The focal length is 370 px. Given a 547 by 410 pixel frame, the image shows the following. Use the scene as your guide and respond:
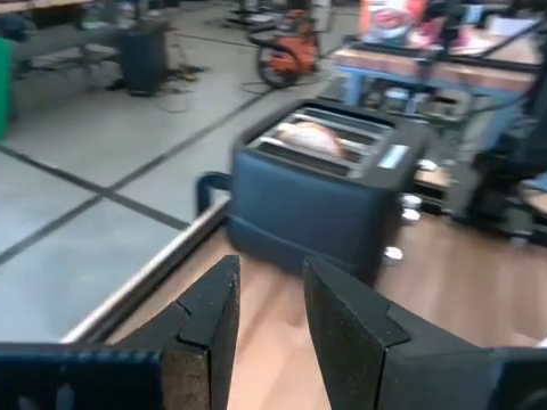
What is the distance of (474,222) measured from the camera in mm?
622

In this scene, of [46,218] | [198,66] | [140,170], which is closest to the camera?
[46,218]

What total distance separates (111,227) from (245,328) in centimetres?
167.5

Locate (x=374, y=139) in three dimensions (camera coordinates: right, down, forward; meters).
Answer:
(0.140, -0.092, 0.529)

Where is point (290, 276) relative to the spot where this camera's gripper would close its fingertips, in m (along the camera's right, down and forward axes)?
(0.021, 0.079, 0.407)

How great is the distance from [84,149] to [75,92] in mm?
1301

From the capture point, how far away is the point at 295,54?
3684mm

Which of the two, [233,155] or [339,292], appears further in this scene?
[233,155]

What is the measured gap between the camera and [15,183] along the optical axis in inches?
85.09

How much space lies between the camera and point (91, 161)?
96.62 inches

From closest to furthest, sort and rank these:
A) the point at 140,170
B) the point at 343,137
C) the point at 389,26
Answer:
the point at 343,137 → the point at 389,26 → the point at 140,170

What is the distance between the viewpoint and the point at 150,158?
99.63 inches

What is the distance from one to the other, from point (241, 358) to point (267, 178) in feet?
0.695

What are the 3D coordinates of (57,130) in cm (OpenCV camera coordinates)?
(-172.2, -59.7, 280.0)

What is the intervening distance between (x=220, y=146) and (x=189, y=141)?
0.795 ft

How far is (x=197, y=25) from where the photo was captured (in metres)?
5.566

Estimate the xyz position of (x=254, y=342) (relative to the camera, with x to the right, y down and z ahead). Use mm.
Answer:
(-22, 160, 428)

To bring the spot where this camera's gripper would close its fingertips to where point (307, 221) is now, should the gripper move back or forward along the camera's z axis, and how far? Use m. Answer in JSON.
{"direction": "forward", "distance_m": 0.345}

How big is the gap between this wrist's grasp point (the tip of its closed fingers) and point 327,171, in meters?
0.335

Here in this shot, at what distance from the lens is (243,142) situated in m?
0.483

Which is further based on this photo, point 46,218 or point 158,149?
point 158,149

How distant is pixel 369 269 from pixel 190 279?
23.4 cm

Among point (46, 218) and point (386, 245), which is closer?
point (386, 245)

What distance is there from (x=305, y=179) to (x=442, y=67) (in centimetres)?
133.7

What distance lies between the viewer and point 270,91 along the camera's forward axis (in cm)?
375.3

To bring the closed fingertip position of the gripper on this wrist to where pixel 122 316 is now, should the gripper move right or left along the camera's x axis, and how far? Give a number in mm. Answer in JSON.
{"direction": "left", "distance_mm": 184}

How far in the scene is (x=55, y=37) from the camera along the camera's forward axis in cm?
312.4
